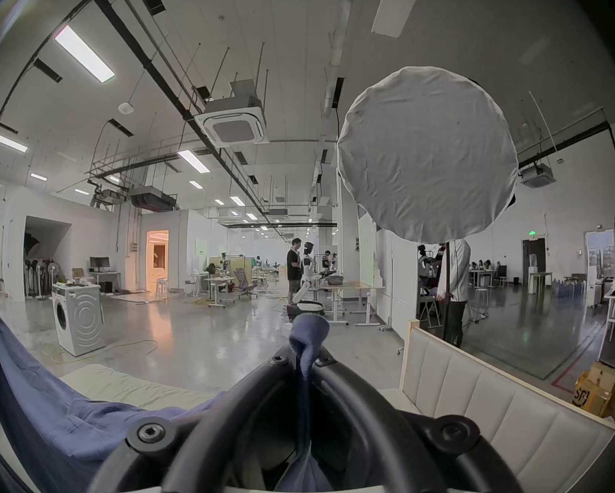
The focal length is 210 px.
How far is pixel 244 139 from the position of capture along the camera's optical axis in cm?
325.9

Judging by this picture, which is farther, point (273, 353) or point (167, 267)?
point (167, 267)

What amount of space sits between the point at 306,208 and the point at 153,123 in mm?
6154

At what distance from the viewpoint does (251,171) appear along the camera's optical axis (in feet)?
26.315

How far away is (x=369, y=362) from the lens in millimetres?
2127

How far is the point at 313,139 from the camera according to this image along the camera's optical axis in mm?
6259

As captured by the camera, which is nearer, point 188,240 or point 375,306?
point 375,306

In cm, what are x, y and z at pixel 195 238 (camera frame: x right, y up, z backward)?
(-392.9, 32.5, -675.5)

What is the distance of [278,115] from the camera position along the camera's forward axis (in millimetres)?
5158

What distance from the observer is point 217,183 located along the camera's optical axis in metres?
7.520

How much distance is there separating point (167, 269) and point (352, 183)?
7.266 m

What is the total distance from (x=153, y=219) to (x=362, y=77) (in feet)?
25.727

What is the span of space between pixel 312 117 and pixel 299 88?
1.139 m

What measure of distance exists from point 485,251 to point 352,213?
6009 mm

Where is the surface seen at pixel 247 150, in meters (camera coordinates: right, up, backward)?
(-2.106, 3.391, -6.810)

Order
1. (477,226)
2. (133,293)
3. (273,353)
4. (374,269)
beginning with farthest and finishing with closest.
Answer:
(133,293) → (374,269) → (273,353) → (477,226)

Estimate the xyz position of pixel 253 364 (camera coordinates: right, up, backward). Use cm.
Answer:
(-61.2, -134.5, -212.2)

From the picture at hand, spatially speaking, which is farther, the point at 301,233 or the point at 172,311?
the point at 301,233

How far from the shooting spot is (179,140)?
5.381 meters

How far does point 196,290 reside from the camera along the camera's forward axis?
6.162 metres

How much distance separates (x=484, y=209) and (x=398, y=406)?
97.5 cm

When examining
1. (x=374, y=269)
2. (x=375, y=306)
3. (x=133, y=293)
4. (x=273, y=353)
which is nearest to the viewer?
(x=273, y=353)

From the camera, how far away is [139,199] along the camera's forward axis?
5.370m
